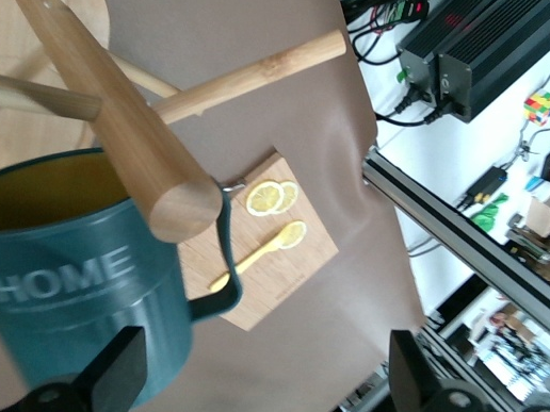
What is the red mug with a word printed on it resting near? The mug is teal, not red; it's near a small wooden board.
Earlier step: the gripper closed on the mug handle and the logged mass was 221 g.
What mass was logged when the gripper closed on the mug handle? 221 g
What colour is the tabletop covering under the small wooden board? Greyish brown
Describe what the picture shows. A teal mug, a wooden stand with pegs and a small board with lemon slices and a yellow spoon on it sit on a brownish table, with black electronics and cables on a white surface beside it.
Is the cup near [68, 267] inside 3.3cm of the manipulator's finger tips? Return a boolean. false
